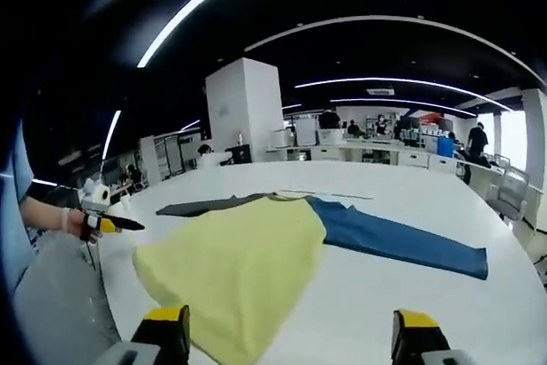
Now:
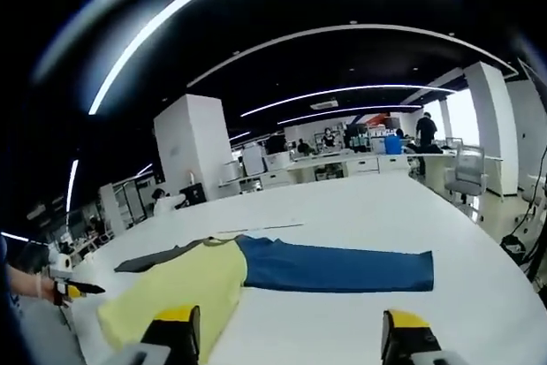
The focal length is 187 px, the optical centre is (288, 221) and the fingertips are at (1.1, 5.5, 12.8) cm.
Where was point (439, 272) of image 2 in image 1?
[491, 267]
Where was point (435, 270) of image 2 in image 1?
[488, 264]
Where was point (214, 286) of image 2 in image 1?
[287, 239]
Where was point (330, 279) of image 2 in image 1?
[407, 251]
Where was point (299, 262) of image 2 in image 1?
[375, 230]
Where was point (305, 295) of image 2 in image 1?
[385, 260]
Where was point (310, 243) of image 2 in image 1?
[383, 216]
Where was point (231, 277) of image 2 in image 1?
[305, 234]
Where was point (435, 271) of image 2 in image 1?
[488, 265]
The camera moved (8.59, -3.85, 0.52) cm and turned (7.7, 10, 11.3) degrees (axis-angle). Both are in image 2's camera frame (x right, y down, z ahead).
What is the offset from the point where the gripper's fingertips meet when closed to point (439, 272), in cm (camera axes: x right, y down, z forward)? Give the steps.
Same point in image 1: (491, 267)
Lens distortion: too large to triangulate
Depth by eye: about 19.9 cm
Right of the camera: about 22.0 cm
Down from the camera: about 7.4 cm
Offset = (right, down, depth) - fingertips = (22.0, 7.4, 19.9) - (1.1, 5.5, 12.8) = (20.9, 1.9, 7.1) cm
If I closed now, would that point be between the fingertips? no
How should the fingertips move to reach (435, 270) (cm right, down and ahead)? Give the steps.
Same point in image 1: (488, 264)
Lens distortion: too large to triangulate
Depth by eye: about 20.7 cm
Right of the camera: about 21.9 cm
Down from the camera: about 7.2 cm
Offset = (right, down, depth) - fingertips = (21.9, 7.2, 20.7) - (1.1, 5.5, 12.8) = (20.8, 1.7, 7.9) cm
If I closed now, would that point be between the fingertips? no
